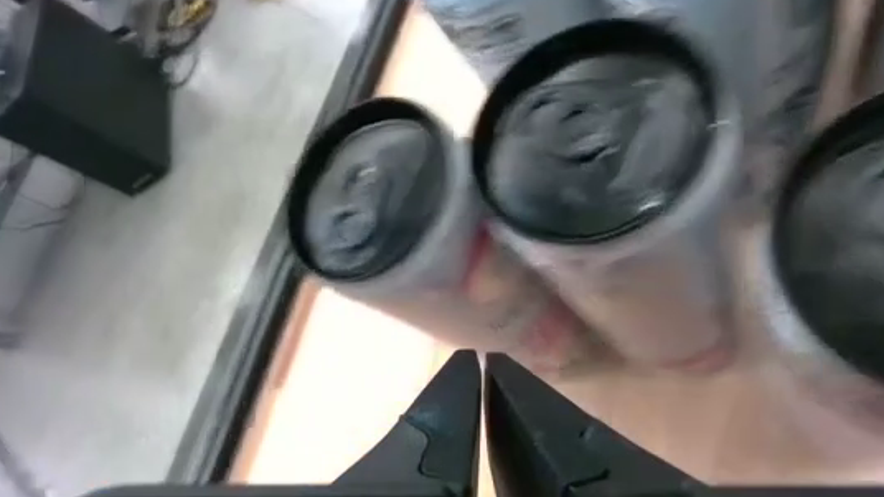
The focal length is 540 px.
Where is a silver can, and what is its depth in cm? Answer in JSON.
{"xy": [609, 142], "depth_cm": 10.9}
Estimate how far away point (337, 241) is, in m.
0.139
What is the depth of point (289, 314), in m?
0.419
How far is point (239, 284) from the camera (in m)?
1.821
